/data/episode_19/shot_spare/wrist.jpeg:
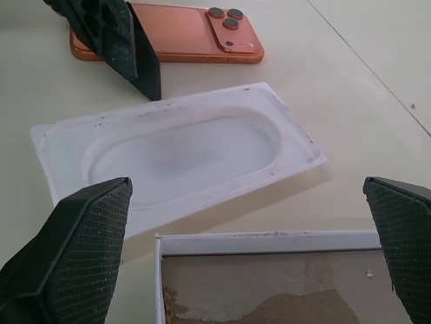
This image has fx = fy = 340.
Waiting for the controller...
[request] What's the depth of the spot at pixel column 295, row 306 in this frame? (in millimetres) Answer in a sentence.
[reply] Seen from the camera, the spot at pixel column 295, row 306 lies at a depth of 171 mm.
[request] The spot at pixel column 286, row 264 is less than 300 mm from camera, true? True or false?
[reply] true
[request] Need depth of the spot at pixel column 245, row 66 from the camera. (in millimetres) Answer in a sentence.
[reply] The camera sees the spot at pixel column 245, row 66 at a depth of 298 mm.
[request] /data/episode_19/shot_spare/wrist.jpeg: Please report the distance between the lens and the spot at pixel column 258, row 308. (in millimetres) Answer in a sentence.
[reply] Relative to the camera, the spot at pixel column 258, row 308 sits at a depth of 166 mm.
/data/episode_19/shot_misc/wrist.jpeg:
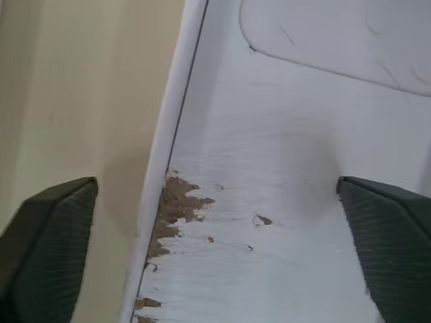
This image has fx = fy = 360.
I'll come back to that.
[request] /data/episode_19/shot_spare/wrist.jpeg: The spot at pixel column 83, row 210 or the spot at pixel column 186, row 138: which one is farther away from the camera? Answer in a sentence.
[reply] Of the two, the spot at pixel column 83, row 210 and the spot at pixel column 186, row 138, the farther is the spot at pixel column 186, row 138.
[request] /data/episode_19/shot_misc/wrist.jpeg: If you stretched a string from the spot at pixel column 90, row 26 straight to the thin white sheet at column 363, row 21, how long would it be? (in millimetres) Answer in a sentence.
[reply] The distance separating the spot at pixel column 90, row 26 and the thin white sheet at column 363, row 21 is roughly 81 mm.
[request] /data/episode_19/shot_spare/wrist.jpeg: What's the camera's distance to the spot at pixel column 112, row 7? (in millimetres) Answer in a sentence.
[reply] The spot at pixel column 112, row 7 is at a depth of 187 mm.
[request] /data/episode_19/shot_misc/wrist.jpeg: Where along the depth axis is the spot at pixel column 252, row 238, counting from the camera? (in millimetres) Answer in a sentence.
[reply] The spot at pixel column 252, row 238 sits 107 mm from the camera.
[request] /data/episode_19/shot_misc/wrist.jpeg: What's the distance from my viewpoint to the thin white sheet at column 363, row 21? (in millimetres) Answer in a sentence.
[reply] Seen from the camera, the thin white sheet at column 363, row 21 lies at a depth of 105 mm.
